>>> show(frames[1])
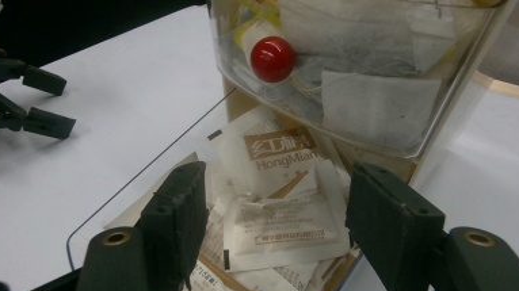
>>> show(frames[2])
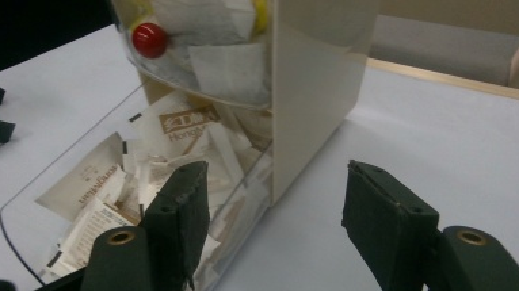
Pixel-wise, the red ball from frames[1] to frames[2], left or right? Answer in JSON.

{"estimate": "left"}

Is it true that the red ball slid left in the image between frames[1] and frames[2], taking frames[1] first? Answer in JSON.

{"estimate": "yes"}

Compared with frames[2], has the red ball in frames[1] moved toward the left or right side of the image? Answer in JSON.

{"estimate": "right"}

